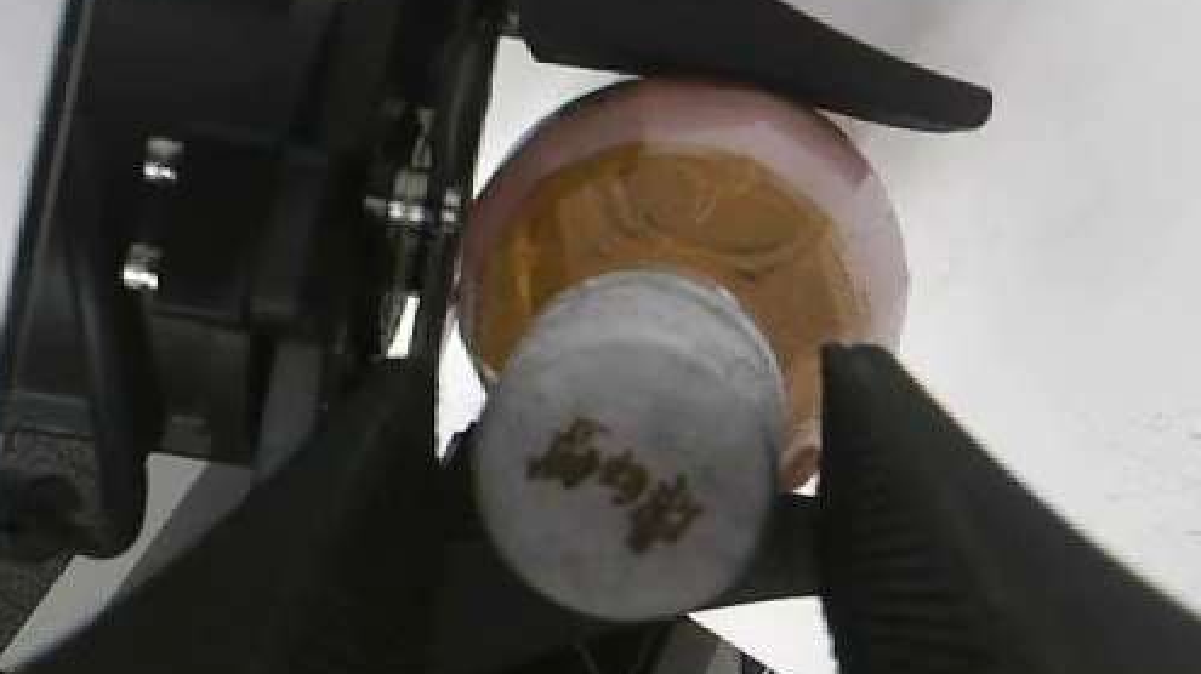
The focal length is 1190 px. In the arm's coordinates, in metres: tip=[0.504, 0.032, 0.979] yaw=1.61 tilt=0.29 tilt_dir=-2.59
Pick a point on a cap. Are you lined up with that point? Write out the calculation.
Cap: pixel (627, 483)
Spot straight below the gripper: (632, 442)
Error right in the image: about 0.002 m
Error up in the image: about 0.003 m
Image right, in the arm's axes = (cos(yaw), sin(yaw)) = (cos(1.61), sin(1.61)) = (-0.039, 0.999)
Image up, in the arm's axes = (-sin(yaw), cos(yaw)) = (-0.999, -0.039)
Move = error right * image right + error up * image up = 0.002 * (-0.039, 0.999) + 0.003 * (-0.999, -0.039) = (-0.003, 0.002) m
Goal = tip + move = (0.504, 0.032) + (-0.003, 0.002) = (0.501, 0.034) m
Distance to move = sqrt((-0.003)^2 + 0.002^2) = 0.004 m
Lined up (within 0.02 m)? 0.004 < 0.02, so yes
